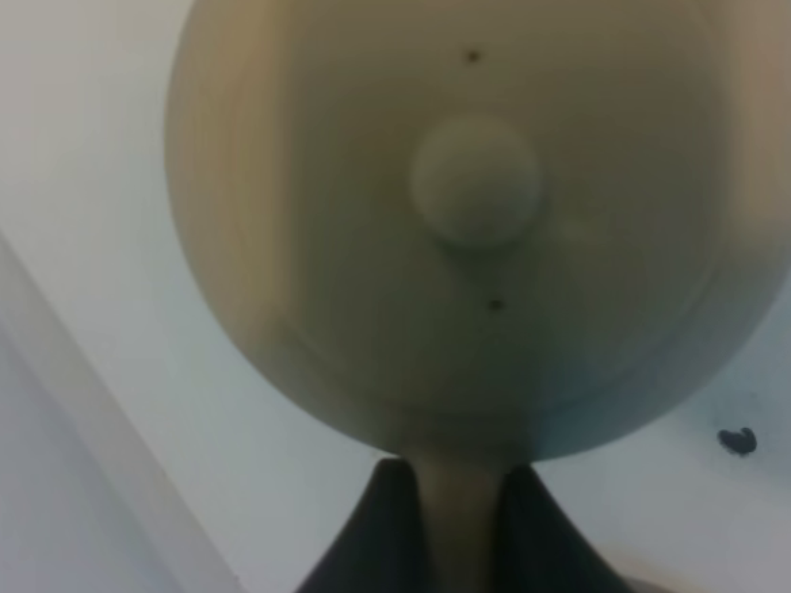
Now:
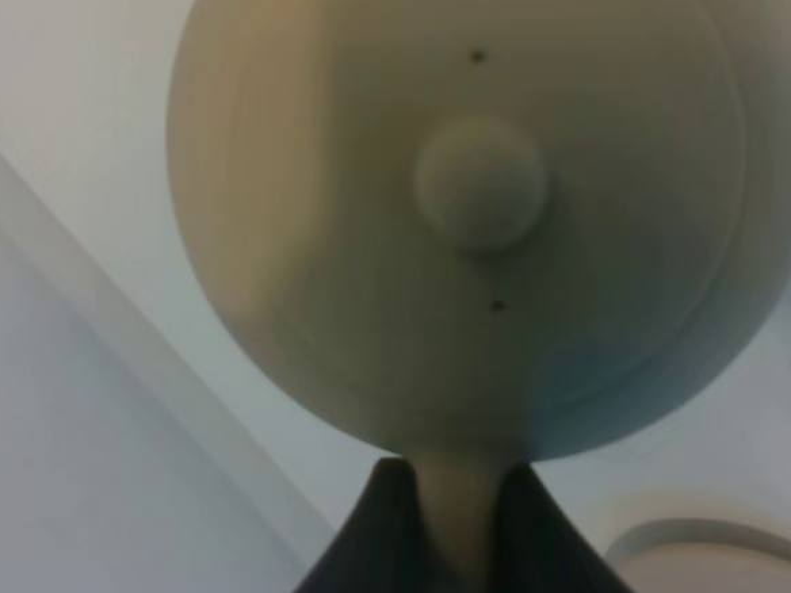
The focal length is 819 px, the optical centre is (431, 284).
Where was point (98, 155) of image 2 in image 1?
[32, 133]
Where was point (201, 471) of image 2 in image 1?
[87, 485]
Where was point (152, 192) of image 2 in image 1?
[84, 180]
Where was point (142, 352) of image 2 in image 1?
[43, 350]
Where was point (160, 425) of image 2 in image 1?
[50, 430]
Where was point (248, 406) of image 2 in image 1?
[151, 419]
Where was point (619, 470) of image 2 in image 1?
hidden
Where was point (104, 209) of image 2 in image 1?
[29, 191]
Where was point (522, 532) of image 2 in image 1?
on the gripper
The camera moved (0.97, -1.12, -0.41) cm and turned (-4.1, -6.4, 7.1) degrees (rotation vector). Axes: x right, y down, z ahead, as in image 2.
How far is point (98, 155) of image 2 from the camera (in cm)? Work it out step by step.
Match in image 1: (32, 133)
Lens distortion: small
With the camera's turn undone = (32, 133) rotated by (4.1, 6.4, -7.1) degrees = (117, 124)
Parallax in y = 124 − 155 = -31 px
Pixels from centre = 124 − 284 = -160 px
Depth = (focal length × move down − pixels from centre × move ahead) ÷ parallax = (819 × (-1.12) − (-160) × (-0.41)) ÷ (-31) = (-917.28 − 65.6) ÷ (-31) = -982.88 ÷ (-31) = 31.7 cm
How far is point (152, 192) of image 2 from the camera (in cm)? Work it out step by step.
Match in image 1: (84, 180)
Lens distortion: small
With the camera's turn undone = (84, 180) rotated by (4.1, 6.4, -7.1) degrees = (171, 162)
Parallax in y = 162 − 192 = -30 px
Pixels from centre = 162 − 284 = -122 px
Depth = (focal length × move down − pixels from centre × move ahead) ÷ parallax = (819 × (-1.12) − (-122) × (-0.41)) ÷ (-30) = (-917.28 − 50.02) ÷ (-30) = -967.3 ÷ (-30) = 32.2 cm
